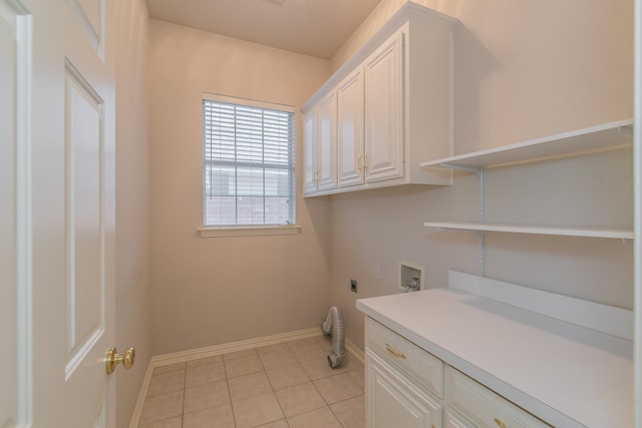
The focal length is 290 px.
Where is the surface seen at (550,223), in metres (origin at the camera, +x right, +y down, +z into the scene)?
(0.95, 0.04, 1.18)

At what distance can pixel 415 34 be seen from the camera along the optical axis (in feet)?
4.94

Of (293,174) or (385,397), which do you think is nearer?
(385,397)

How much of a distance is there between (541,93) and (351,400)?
2.11 metres

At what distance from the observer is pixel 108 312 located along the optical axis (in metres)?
0.83

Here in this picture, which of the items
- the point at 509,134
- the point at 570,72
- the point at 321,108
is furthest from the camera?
the point at 321,108

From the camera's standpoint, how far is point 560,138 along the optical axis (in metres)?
0.92

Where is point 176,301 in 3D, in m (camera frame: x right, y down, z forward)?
(-1.29, 0.78, 2.55)

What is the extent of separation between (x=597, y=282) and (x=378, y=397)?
39.0 inches

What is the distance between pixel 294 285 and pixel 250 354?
747 mm

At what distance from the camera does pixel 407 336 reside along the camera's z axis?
1115 mm

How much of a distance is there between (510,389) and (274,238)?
2.33 meters

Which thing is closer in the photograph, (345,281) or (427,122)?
(427,122)

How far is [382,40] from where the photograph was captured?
5.56ft

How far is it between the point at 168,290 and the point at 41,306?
2.29 m

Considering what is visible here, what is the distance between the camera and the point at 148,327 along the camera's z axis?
2.37m

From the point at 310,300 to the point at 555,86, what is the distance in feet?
8.44

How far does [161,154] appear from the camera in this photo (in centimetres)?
247

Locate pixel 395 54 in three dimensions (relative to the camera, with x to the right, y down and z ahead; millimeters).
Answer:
(414, -883, 1583)

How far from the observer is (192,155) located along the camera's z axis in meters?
2.58

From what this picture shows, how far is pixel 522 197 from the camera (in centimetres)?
129

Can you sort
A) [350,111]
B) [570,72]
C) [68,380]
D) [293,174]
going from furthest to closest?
[293,174] → [350,111] → [570,72] → [68,380]
